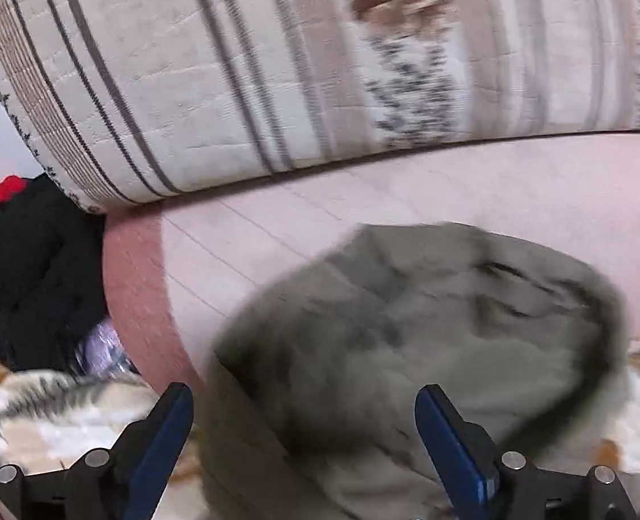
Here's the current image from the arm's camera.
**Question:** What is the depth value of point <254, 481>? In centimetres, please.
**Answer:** 16.1

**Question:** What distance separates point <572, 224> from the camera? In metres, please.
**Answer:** 0.213

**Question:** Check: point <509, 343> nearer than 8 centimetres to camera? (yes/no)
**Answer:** No

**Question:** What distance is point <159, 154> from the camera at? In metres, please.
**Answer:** 0.190

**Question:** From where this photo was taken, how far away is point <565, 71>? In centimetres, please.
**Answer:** 17.1

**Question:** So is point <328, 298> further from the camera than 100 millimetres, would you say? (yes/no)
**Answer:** Yes

